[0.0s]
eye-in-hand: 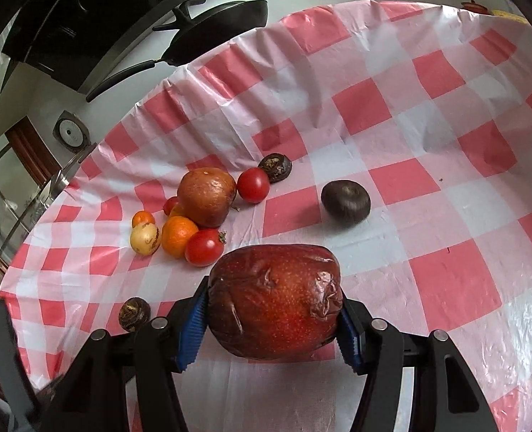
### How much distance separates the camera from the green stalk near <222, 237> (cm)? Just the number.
19.9

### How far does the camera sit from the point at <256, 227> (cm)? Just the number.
21.2

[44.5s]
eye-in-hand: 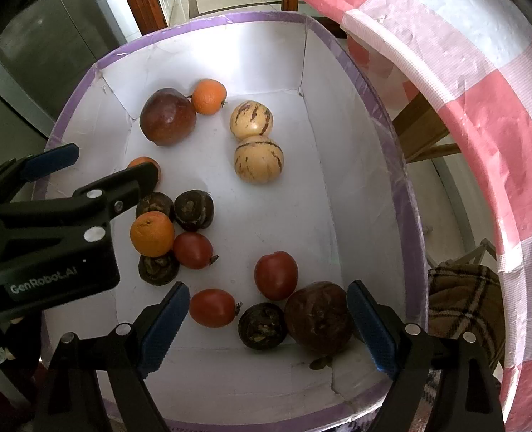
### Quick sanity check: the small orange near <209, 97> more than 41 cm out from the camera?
no

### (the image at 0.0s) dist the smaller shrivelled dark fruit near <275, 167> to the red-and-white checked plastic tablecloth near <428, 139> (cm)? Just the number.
17.7

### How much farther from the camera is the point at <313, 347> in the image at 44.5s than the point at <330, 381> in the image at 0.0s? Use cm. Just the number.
3.4

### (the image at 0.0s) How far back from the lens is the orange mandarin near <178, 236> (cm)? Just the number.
20.8

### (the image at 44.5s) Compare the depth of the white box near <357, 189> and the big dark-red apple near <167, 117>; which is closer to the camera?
white box

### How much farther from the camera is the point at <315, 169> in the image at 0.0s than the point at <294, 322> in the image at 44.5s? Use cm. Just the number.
10.6

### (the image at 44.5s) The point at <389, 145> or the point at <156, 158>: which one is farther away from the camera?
point at <156, 158>

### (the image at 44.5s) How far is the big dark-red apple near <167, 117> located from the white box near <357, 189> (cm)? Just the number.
18.3

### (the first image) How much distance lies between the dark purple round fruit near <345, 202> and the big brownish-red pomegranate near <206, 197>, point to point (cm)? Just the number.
12.8

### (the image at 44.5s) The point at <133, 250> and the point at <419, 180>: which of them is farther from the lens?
point at <419, 180>

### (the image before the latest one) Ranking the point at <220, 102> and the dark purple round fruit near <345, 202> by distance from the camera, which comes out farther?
point at <220, 102>

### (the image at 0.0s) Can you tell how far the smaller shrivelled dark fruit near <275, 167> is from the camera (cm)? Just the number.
24.5

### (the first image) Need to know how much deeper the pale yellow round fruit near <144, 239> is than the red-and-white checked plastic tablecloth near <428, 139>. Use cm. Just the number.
7.6

